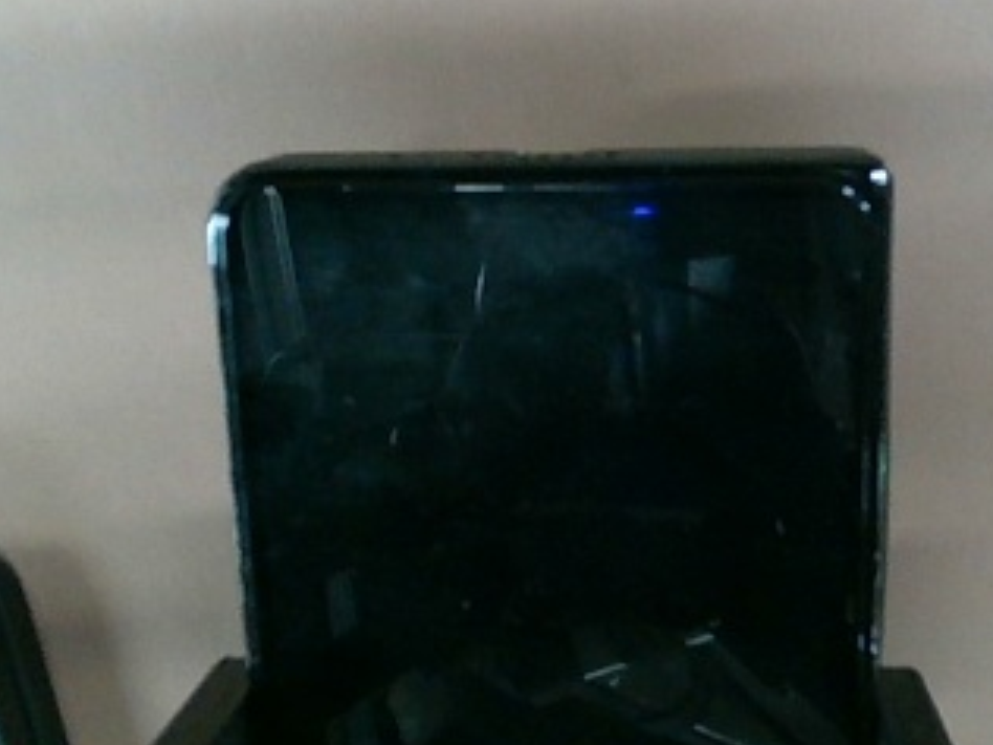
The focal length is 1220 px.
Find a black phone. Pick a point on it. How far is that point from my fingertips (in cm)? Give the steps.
Where the fingertips would meet: at (568, 710), depth ≈ 16.4 cm
Black phone: at (560, 400), depth ≈ 12.4 cm
Ahead = object depth - fingertip depth = 12.4 - 16.4 = -4.0 cm
Right of the fingertips ≈ 0.2 cm
Down from the fingertips ≈ -4.7 cm
Total distance = sqrt(ahead^2 + right^2 + down^2) = sqrt((-4.0)^2 + 0.2^2 + (-4.7)^2) = 6.2 cm
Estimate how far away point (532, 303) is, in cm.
12.2
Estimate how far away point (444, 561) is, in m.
0.13
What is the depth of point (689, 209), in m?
0.12
